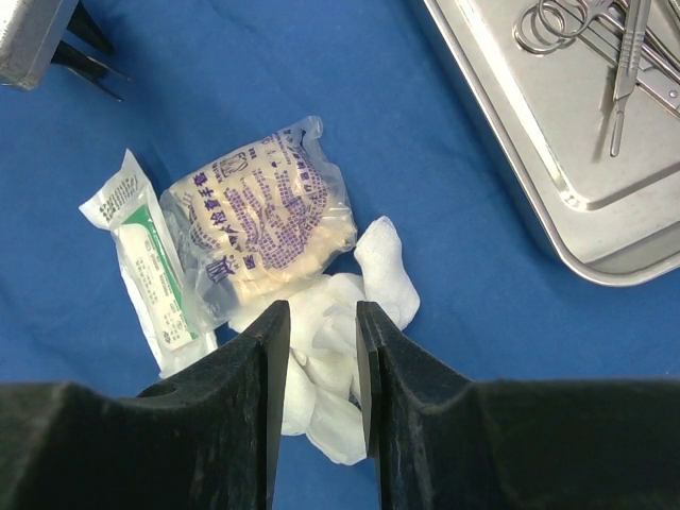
Camera-to-white gauze near (377, 266) range? Reply in plain English.
I'd estimate 8.2 inches.
I'd like the distance from the camera to the white-and-green packet near (149, 266). Reply in plain English.
That's 9.2 inches.
What's the z-distance of pixel (495, 430) from the camera? Reply in plain English.
About 1.3 inches.
I'm trying to figure out if pixel (617, 66) or pixel (18, 182) is closer to the camera. Which? Reply in plain English.
It's pixel (617, 66).
If I'm looking through this camera, how far away is pixel (585, 268)? Reply in plain English.
I'd say 7.4 inches.
Compared with pixel (327, 53), is pixel (330, 208) closer to the camera? Reply YES or NO.
YES
Estimate depth: pixel (30, 19). Reply in plain English.
About 6.8 inches from the camera.
Measure how far the white-and-green packet near (149, 266) and the white gauze near (377, 266) are from each other. Reply in plain English.
About 5.1 inches apart.
